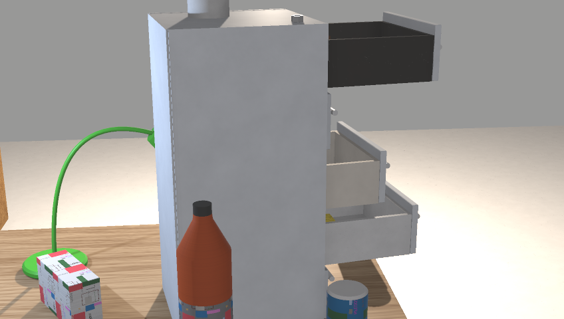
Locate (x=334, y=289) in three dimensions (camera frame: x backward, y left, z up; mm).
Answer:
(-1343, -94, -231)

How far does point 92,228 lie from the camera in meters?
1.909

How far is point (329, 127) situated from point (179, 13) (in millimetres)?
363

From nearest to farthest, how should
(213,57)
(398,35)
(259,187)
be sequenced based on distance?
(213,57) → (259,187) → (398,35)

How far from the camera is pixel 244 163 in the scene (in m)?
1.295

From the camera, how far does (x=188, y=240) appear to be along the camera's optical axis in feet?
3.874

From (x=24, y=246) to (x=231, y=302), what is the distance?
780 millimetres

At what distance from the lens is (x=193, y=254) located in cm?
117.0

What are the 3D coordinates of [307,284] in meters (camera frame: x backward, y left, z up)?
(-1.397, -0.047, -0.232)

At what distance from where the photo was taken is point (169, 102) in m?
1.232

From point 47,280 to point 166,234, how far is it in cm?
26.1

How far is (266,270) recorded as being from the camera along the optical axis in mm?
1365

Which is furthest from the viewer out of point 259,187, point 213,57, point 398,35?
point 398,35

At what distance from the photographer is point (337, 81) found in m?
1.316

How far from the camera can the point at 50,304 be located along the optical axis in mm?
1492

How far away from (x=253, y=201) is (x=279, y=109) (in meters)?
0.168

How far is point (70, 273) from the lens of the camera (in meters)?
1.437

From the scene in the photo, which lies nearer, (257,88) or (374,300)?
(257,88)

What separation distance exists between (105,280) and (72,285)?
0.240m

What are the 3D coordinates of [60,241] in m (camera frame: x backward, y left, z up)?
(-1.829, 0.536, -0.199)

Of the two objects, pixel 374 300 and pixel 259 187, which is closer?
pixel 259 187

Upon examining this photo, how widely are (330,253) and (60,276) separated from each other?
1.677 ft

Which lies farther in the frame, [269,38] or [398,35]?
[398,35]
